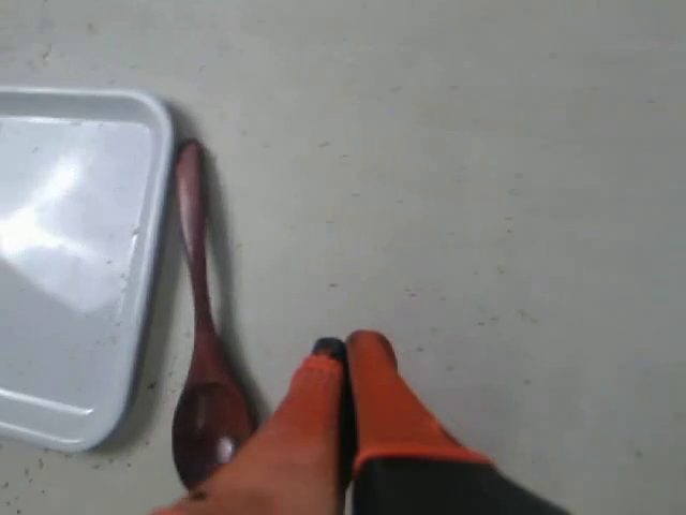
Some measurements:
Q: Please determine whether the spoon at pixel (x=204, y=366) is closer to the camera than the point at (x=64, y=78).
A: yep
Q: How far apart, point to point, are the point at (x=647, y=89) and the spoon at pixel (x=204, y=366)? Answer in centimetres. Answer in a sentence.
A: The Euclidean distance from the point at (x=647, y=89) to the spoon at pixel (x=204, y=366) measures 24.2 centimeters.
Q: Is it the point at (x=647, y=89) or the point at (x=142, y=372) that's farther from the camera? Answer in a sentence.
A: Between the point at (x=647, y=89) and the point at (x=142, y=372), the object deeper in the scene is the point at (x=142, y=372).
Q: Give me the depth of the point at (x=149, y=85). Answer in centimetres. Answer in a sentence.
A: The distance from the camera to the point at (x=149, y=85) is 30.8 centimeters.
